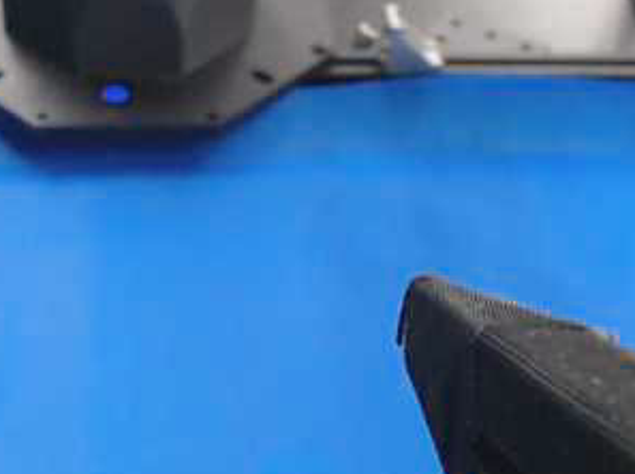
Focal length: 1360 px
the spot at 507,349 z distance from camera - 0.132 metres.
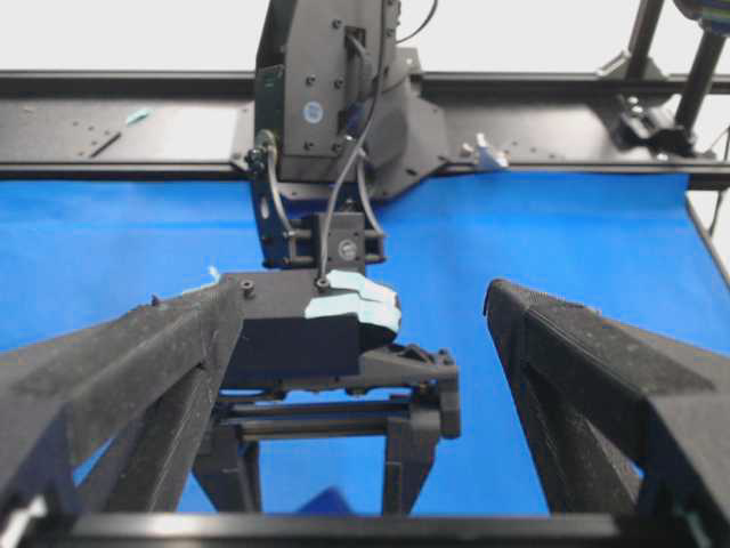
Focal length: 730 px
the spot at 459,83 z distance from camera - 0.782 metres.
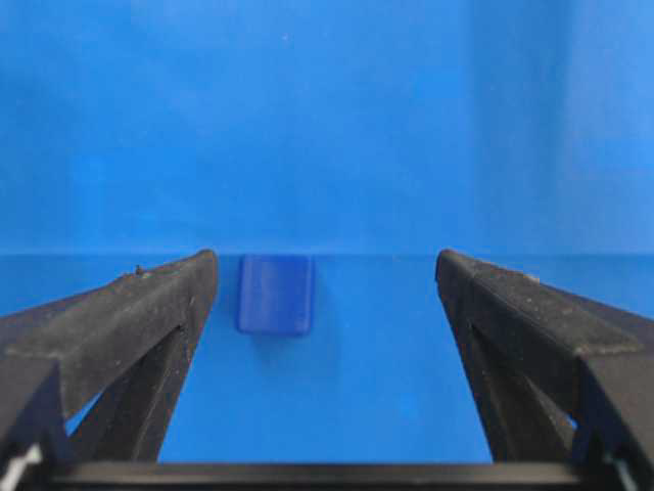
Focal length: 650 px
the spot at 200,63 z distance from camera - 0.384 metres.
